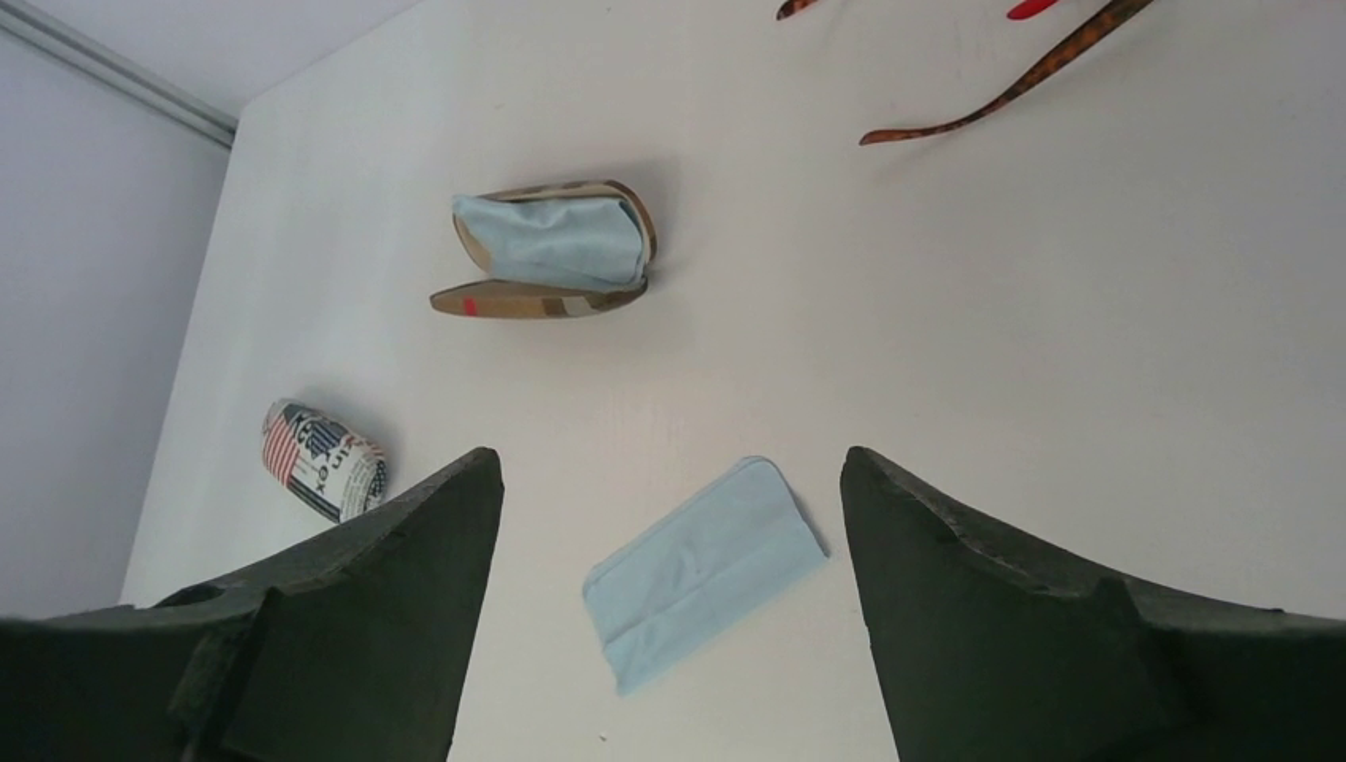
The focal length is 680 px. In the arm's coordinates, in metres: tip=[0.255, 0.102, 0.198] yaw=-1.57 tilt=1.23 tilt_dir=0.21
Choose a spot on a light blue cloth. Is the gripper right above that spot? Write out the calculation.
Light blue cloth: pixel (716, 559)
Where the gripper would land: (891, 521)
Error right in the picture ≈ -0.091 m
Error up in the picture ≈ -0.015 m
Picture right, in the arm's axes = (cos(yaw), sin(yaw)) = (cos(-1.57), sin(-1.57)) = (0.001, -1.000)
Picture up, in the arm's axes = (-sin(yaw), cos(yaw)) = (1.000, 0.001)
Move = error right × picture right + error up × picture up = -0.091 × (0.001, -1.000) + (-0.015) × (1.000, 0.001) = (-0.015, 0.091) m
Goal = tip + move = (0.255, 0.102) + (-0.015, 0.091) = (0.240, 0.193) m
Length of the move = √((-0.015)² + 0.091²) = 0.092 m
Lined up (within 0.02 m)? 0.092 ≥ 0.02, so no
